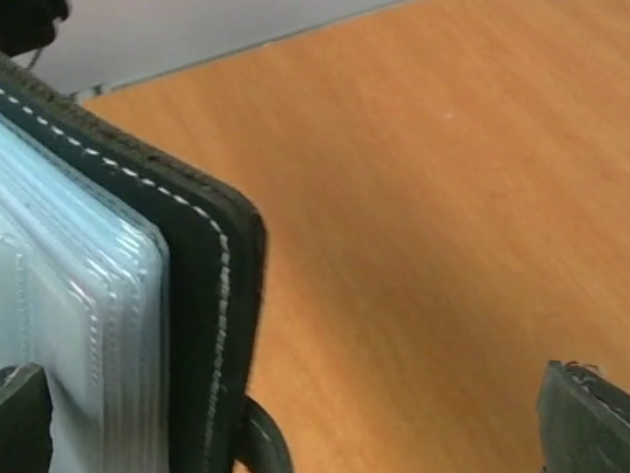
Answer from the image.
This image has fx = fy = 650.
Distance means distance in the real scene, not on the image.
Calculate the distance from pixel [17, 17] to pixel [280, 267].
Looks like 34.7 cm.
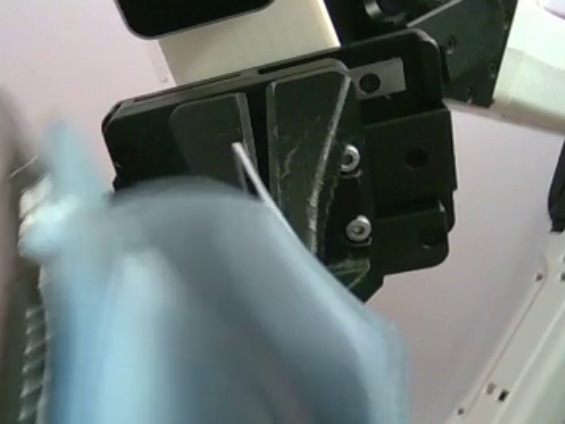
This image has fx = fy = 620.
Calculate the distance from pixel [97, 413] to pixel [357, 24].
Looks like 22.7 cm.
